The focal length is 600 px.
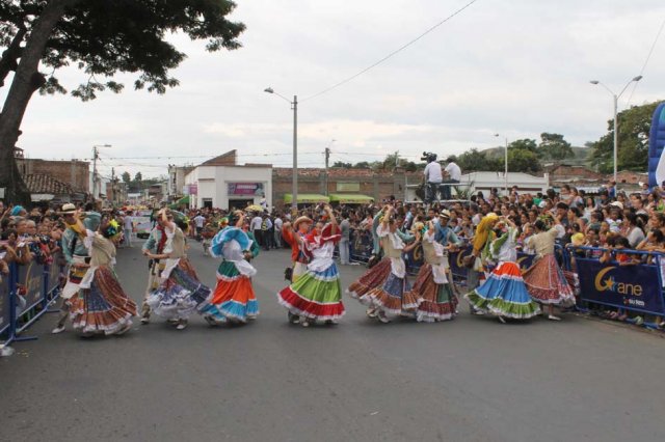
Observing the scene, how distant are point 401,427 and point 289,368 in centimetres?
205

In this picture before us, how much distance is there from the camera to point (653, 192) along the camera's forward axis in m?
13.3

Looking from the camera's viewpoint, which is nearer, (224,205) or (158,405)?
(158,405)

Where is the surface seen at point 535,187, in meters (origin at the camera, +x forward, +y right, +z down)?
(54.94, 18.59, -3.09)

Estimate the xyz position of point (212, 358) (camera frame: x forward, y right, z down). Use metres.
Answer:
(6.96, -1.39, 1.60)

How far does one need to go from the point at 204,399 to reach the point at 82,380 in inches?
59.9

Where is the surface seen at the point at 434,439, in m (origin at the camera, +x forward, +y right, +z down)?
(4.49, 0.77, 1.64)

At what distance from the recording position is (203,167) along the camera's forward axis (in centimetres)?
5359

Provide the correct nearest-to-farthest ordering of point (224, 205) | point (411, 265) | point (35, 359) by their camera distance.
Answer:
point (35, 359) → point (411, 265) → point (224, 205)

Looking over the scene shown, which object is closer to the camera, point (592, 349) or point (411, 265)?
point (592, 349)

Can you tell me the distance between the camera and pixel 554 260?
9.69 m

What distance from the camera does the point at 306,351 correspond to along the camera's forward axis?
7348 mm

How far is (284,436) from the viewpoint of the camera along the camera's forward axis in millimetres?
4559

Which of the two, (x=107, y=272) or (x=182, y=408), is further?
(x=107, y=272)

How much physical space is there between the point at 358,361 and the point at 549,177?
180ft

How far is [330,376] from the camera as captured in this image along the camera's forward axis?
620cm

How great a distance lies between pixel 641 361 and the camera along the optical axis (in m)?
6.91

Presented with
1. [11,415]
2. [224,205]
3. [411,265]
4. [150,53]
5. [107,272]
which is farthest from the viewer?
[224,205]

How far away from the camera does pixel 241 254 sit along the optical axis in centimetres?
903

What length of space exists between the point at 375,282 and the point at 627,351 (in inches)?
140

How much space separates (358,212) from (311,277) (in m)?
13.4

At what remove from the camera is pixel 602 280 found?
9.63 m

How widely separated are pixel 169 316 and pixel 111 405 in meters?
3.49
